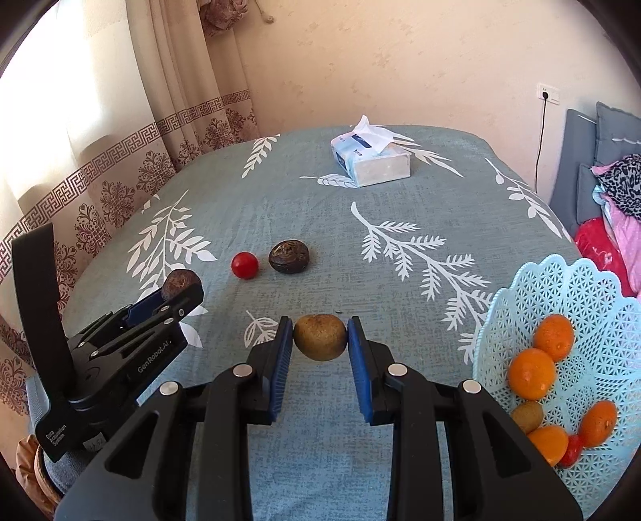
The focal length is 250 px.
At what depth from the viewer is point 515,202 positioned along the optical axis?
0.27 metres

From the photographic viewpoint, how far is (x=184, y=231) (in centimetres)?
35.1

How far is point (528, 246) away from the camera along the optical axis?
0.690 feet

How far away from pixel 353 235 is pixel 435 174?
0.19 metres

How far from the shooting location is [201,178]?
0.49 meters

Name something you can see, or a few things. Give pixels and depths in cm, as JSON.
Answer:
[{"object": "blue basket", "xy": [521, 305], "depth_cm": 14.3}, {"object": "little brown-green fruit", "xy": [319, 337], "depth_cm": 11.0}]

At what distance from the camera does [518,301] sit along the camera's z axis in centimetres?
14.2

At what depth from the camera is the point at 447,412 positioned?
60 mm

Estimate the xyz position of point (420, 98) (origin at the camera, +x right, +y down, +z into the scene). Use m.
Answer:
(0.459, -0.733, 0.850)

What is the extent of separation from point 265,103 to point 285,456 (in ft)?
4.08

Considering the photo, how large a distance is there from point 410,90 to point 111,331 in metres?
1.22

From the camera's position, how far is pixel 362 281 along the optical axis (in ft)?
0.76

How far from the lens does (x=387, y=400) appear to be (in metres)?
0.07

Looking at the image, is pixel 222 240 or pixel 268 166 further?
pixel 268 166

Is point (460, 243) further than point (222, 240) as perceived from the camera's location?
No

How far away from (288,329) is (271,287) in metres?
0.14

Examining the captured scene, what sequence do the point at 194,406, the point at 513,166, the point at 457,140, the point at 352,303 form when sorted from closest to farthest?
the point at 194,406 < the point at 352,303 < the point at 457,140 < the point at 513,166

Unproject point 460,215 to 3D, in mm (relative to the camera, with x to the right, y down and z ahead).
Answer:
(182, -61, 271)
